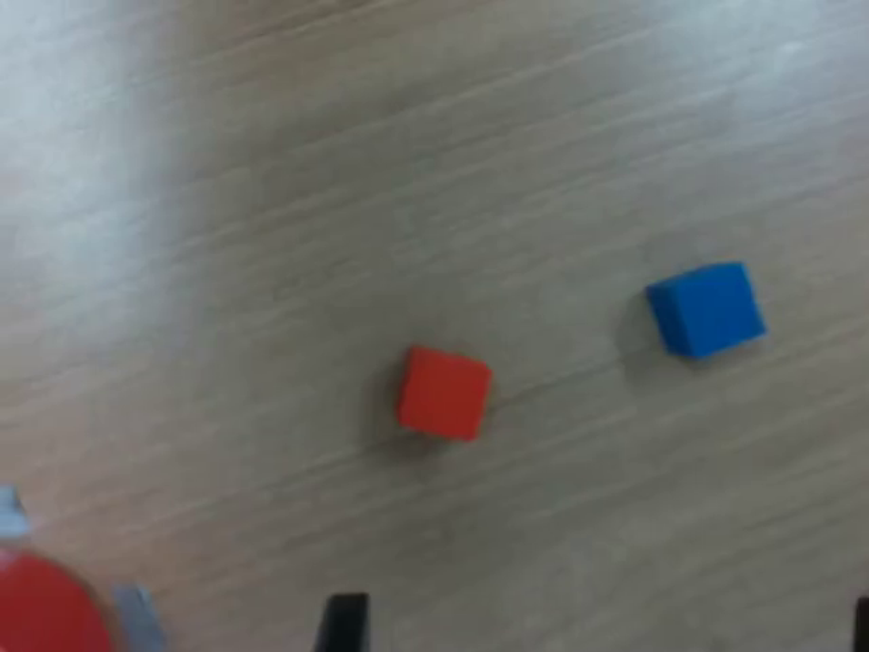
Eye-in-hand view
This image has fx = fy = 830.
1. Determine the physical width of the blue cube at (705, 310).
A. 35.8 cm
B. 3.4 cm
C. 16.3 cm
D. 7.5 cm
B
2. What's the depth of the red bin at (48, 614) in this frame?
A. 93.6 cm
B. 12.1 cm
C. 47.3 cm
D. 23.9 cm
D
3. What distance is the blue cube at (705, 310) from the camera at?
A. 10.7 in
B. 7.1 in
A
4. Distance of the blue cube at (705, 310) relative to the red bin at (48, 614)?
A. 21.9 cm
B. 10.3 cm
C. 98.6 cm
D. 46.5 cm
A
